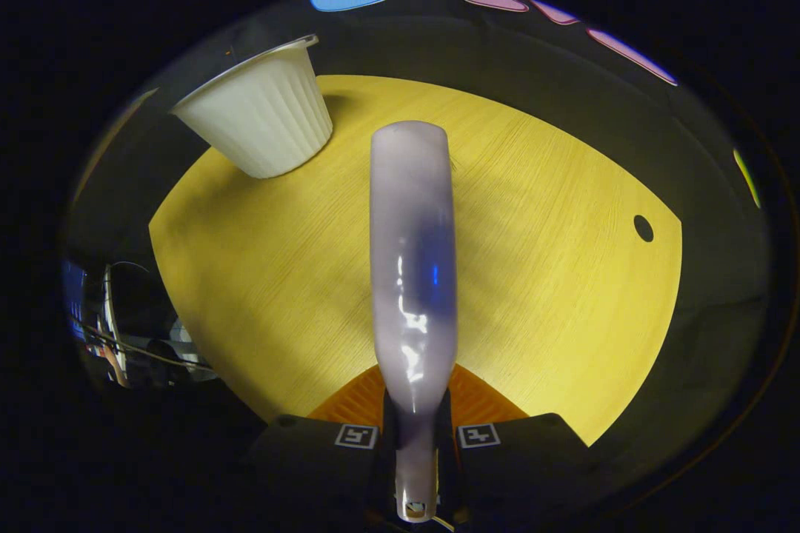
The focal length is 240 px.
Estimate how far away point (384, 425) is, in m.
0.074
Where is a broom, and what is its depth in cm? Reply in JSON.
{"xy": [412, 259], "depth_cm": 9.4}
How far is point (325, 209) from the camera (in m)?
0.256
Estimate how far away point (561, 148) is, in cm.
25.7
